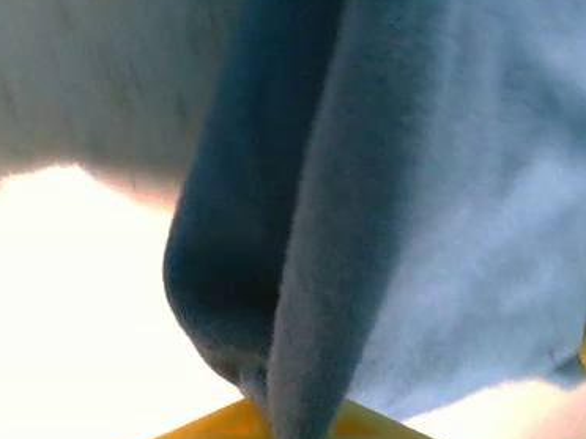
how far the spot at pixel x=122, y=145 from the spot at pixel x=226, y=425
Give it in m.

0.047

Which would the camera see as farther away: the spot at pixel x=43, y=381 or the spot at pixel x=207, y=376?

spot at pixel x=207, y=376

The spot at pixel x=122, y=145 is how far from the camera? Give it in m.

0.099

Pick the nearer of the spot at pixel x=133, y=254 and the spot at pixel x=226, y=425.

spot at pixel x=226, y=425

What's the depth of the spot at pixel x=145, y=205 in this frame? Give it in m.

0.109

